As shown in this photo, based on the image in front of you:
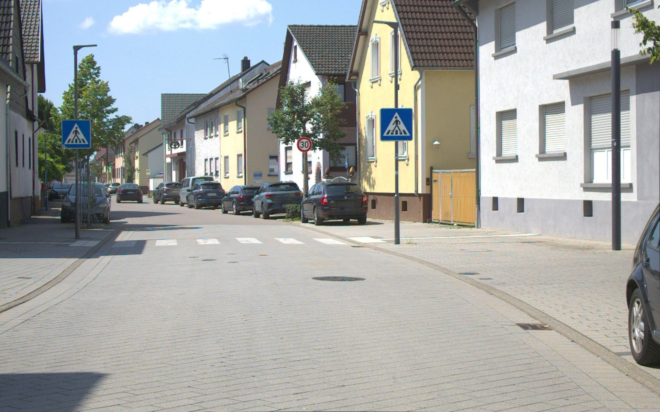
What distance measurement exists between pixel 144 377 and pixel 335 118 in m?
38.6

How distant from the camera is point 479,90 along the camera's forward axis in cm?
3931

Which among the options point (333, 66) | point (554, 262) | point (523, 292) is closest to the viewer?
point (523, 292)

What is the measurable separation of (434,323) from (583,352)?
2.08 meters

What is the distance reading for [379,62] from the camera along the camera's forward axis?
44865 mm

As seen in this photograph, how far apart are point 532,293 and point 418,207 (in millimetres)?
25825

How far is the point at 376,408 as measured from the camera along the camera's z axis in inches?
301

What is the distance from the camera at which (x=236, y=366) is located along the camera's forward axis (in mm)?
9399

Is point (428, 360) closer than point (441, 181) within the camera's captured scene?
Yes

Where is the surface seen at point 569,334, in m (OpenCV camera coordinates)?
(2.38, 1.30, 11.62)

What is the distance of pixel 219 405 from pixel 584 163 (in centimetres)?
2092

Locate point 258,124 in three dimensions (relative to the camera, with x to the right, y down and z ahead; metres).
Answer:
(-4.14, -4.61, 70.51)

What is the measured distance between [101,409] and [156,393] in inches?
22.6

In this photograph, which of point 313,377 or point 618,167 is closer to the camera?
point 313,377

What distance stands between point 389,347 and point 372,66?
3603cm

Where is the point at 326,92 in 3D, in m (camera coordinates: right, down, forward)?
(-0.09, -4.99, 53.82)

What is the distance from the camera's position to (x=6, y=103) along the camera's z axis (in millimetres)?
35813

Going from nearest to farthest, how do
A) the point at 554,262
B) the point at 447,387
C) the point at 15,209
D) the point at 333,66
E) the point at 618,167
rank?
the point at 447,387, the point at 554,262, the point at 618,167, the point at 15,209, the point at 333,66

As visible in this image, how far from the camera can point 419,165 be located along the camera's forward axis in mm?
40372

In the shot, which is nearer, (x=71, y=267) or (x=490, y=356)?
(x=490, y=356)

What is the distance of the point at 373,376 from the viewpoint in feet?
29.1

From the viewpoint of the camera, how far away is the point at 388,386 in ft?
27.7

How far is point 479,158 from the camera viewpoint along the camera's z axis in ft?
129
